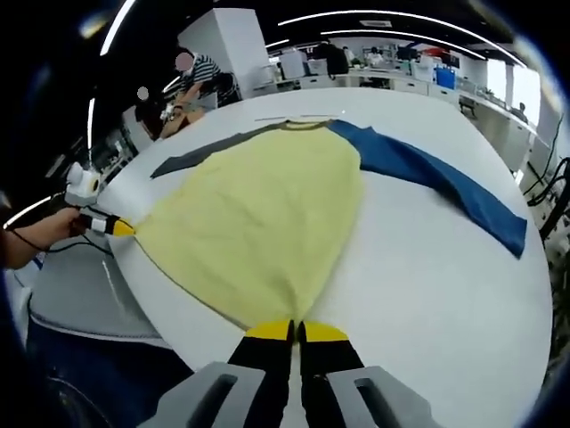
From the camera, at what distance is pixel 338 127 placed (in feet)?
1.001

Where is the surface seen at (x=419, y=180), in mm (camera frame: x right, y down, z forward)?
(156, -62, 186)

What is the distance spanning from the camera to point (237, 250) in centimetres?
18.2

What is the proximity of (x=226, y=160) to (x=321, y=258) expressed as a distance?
274 mm

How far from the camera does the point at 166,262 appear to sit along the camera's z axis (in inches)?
7.96

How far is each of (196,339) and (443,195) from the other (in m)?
0.297

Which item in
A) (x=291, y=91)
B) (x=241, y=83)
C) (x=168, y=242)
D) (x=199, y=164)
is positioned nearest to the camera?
(x=168, y=242)

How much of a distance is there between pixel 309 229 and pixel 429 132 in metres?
0.368

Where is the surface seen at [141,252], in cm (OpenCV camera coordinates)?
(-24.9, 3.5, 23.6)

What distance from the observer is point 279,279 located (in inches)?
5.87

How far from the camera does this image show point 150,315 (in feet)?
0.535

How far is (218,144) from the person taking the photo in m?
0.448

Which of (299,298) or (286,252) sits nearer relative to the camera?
(299,298)

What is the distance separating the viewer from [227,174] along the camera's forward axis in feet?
0.934

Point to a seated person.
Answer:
(196, 76)

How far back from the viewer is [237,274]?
0.163m

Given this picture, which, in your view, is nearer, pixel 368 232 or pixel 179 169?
pixel 368 232

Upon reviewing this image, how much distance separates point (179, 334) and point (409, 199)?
27.4 cm
